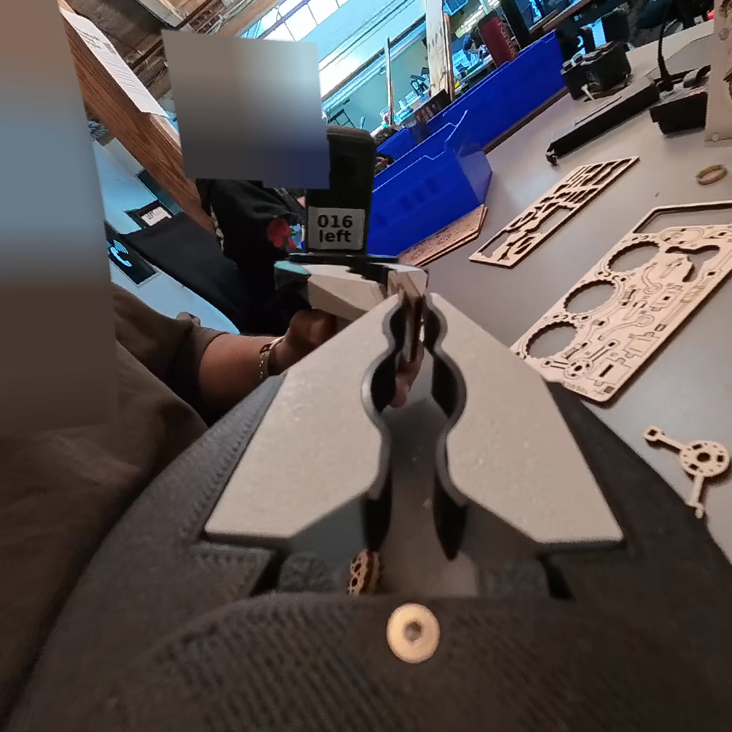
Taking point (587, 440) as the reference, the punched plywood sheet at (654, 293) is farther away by 5.9 in.
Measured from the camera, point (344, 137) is 10.4 in away.
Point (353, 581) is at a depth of 8.6 in.
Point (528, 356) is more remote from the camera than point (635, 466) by 7.5 in.
